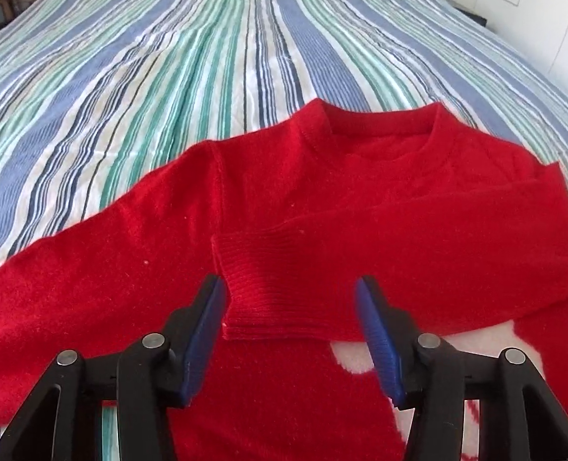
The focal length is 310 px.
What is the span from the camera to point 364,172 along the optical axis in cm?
22.2

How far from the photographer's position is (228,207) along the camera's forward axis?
18.9cm

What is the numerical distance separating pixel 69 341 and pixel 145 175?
12.3cm

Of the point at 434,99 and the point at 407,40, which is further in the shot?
the point at 407,40

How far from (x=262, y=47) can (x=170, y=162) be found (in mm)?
259

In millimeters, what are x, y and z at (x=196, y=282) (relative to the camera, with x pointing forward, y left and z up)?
(159, 47, -29)

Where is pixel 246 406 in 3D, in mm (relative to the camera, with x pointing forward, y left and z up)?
(124, 17, -82)

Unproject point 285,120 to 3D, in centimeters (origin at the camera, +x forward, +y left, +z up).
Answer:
(23.7, -0.1, 8.9)

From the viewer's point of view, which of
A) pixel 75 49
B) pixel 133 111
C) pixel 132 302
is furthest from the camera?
pixel 75 49

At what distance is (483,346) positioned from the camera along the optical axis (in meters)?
0.15

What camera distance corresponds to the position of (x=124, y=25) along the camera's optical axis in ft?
1.49

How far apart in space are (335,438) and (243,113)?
0.25 m

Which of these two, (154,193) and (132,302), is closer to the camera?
(132,302)

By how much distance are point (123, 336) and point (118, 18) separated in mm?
721

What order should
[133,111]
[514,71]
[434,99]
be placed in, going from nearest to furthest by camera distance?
[133,111] → [434,99] → [514,71]

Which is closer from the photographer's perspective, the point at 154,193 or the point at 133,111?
the point at 154,193

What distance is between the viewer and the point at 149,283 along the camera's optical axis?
0.15 metres

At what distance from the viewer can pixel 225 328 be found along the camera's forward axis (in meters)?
0.14

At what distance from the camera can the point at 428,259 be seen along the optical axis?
0.574ft

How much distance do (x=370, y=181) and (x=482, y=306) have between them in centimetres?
11.9

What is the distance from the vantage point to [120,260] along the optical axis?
15.9 cm

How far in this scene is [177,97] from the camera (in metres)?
0.27

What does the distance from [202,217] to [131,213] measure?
0.05m
